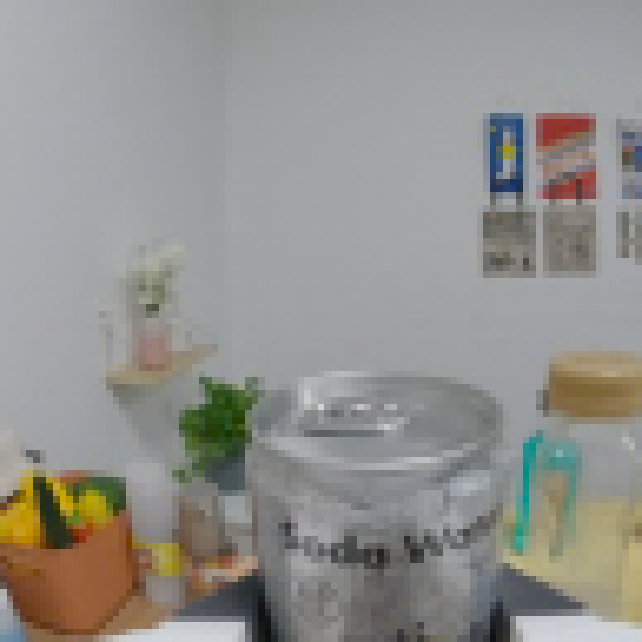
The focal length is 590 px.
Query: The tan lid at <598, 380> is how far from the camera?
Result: It's 18.2 cm away.
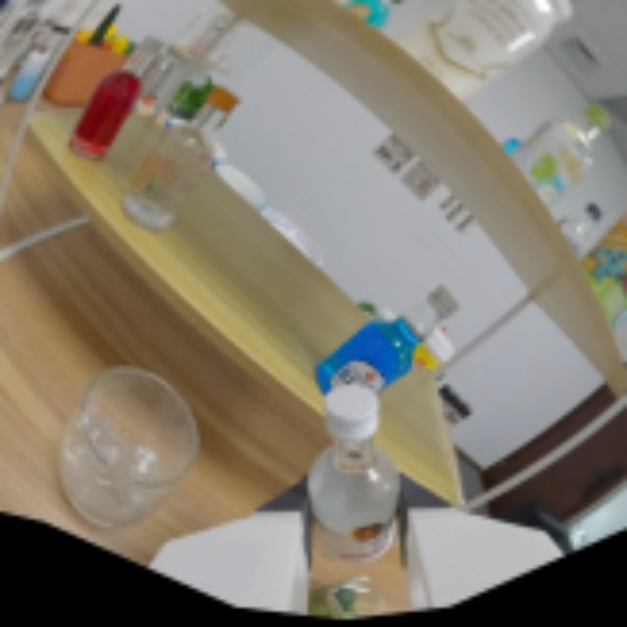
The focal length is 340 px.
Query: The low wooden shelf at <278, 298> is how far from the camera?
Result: It's 25.5 cm away.
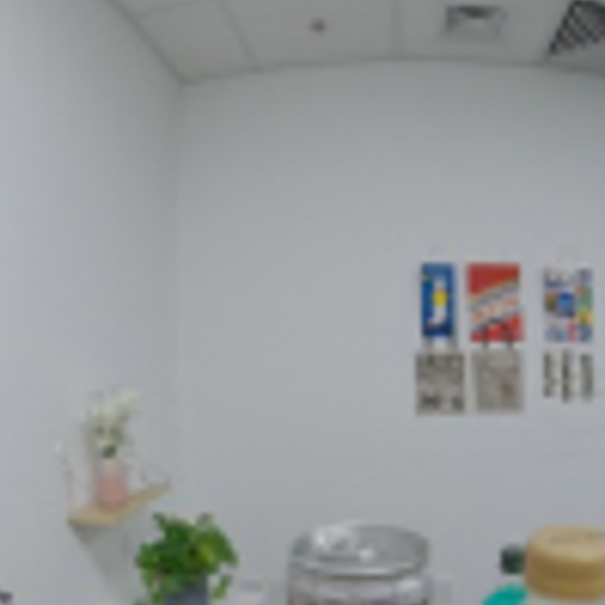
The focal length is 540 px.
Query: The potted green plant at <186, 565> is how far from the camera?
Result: It's 124.6 cm away.
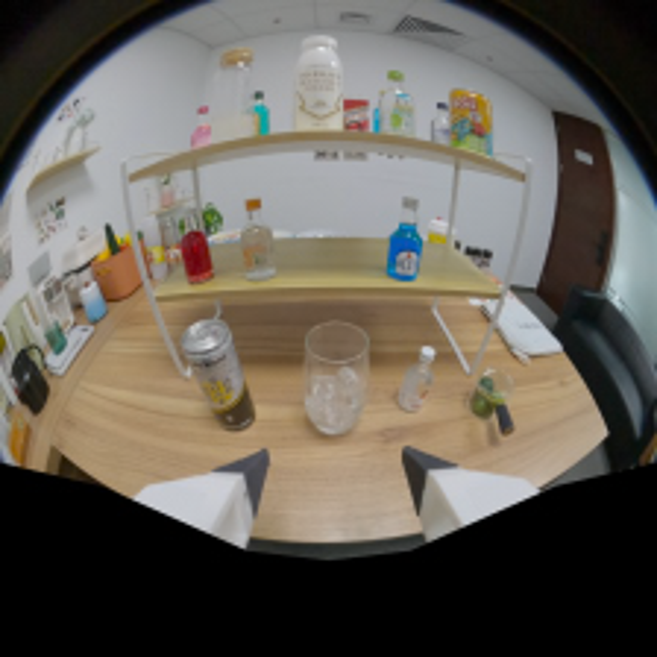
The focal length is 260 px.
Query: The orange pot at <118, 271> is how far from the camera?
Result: It's 54.8 cm away.
